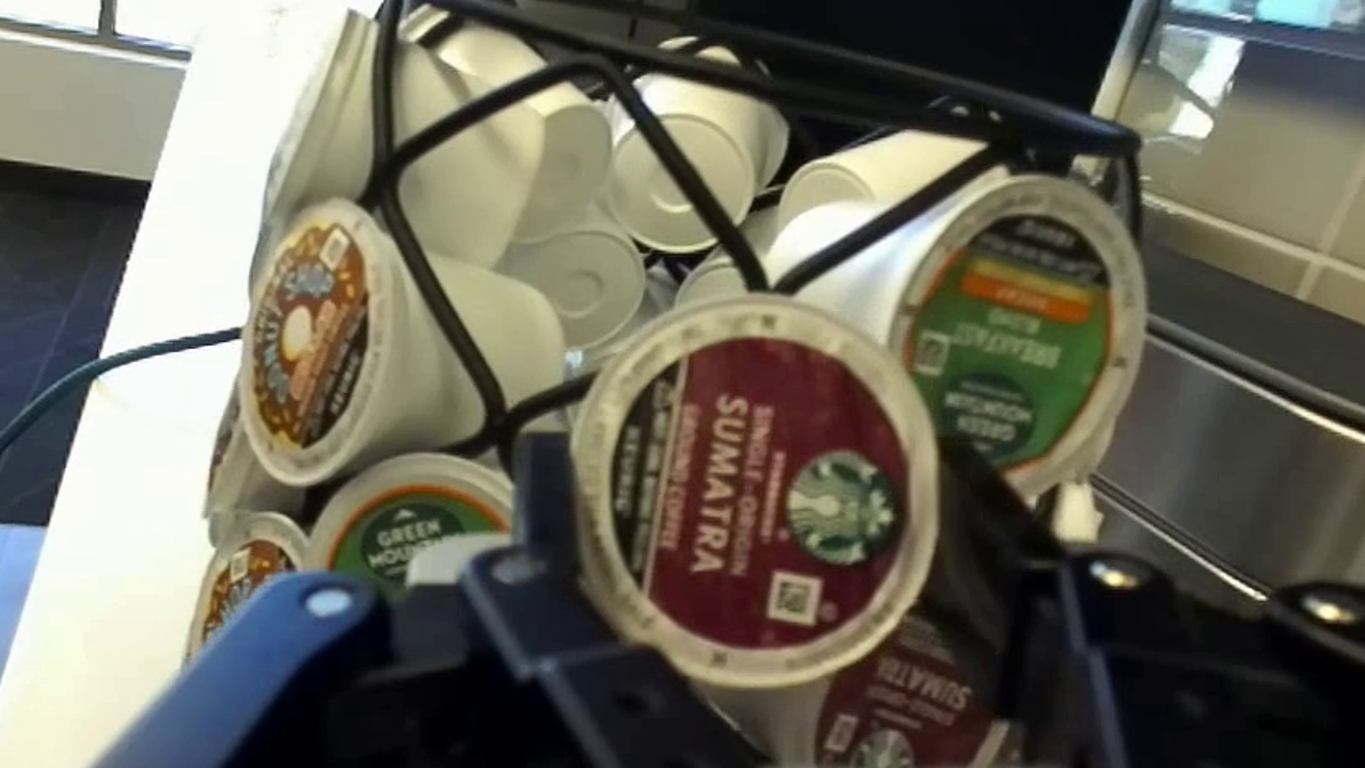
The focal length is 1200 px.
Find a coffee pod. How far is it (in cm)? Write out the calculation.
Pixel: (754, 456)
Edge pixels: (742, 297), (774, 687)
Apparent span = sqrt((774 - 742)^2 + (687 - 297)^2) = 391 px
Physical span ≈ 5.0 cm
Distance = focal length * physical span / apparent span = 1200 * 5.0 / 391 = 15.3 cm
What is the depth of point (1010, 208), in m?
0.183
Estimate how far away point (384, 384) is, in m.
0.194
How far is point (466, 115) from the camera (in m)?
0.212
